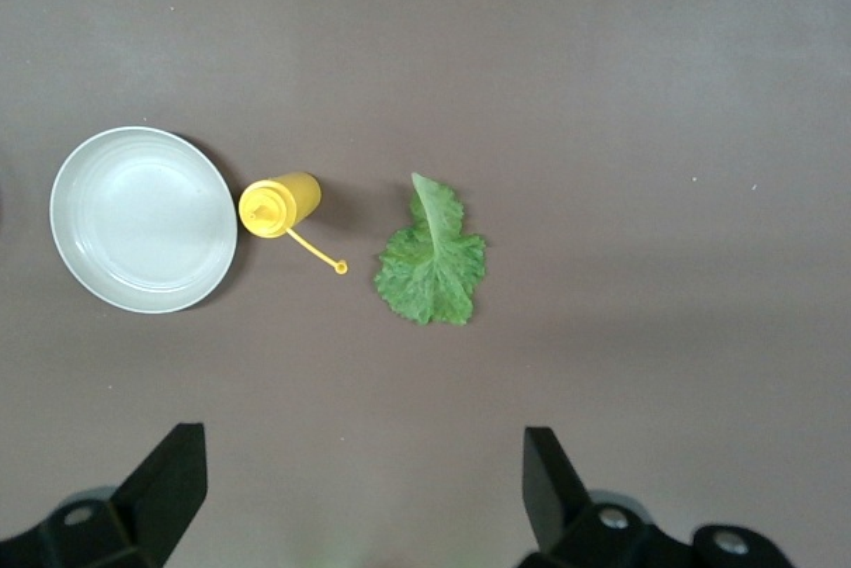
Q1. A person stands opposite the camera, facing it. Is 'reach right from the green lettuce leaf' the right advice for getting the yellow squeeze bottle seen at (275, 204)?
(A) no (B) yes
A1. (B)

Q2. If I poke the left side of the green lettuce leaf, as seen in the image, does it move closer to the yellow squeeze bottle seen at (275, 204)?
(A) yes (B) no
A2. (B)

